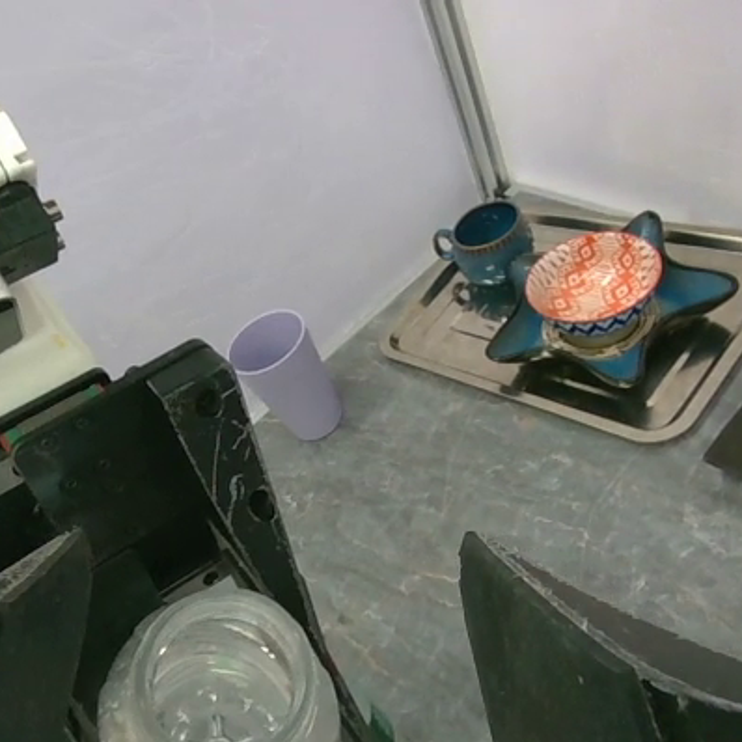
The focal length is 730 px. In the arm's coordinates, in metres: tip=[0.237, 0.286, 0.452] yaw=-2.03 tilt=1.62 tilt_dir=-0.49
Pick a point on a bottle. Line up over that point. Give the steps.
Bottle: pixel (217, 700)
Where the gripper would land: below the picture
Offset right in the picture ~ -0.029 m
Offset up in the picture ~ -0.014 m (measured in the arm's xy plane; from this camera angle, the point appears above the landing spot)
Picture right, in the arm's axes = (cos(yaw), sin(yaw)) = (cos(-2.03), sin(-2.03)) = (-0.443, -0.896)
Picture up, in the arm's axes = (-sin(yaw), cos(yaw)) = (0.896, -0.443)
Move = offset right * picture right + offset up * picture up = -0.029 * (-0.443, -0.896) + (-0.014) * (0.896, -0.443) = (0.000, 0.032) m
Goal = tip + move = (0.237, 0.286) + (0.000, 0.032) = (0.237, 0.318) m
Length of the move = sqrt(0.000**2 + 0.032**2) = 0.032 m
Lined up before the move (within 0.02 m)? 0.032 >= 0.02, so no
